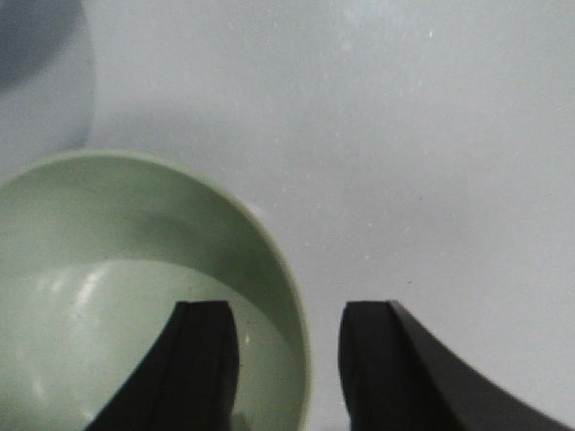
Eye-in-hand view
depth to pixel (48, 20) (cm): 21
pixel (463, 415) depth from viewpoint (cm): 7
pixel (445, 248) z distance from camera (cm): 20
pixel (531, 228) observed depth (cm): 20
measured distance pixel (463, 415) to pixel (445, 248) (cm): 13
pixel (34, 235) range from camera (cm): 17
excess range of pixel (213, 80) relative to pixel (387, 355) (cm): 12
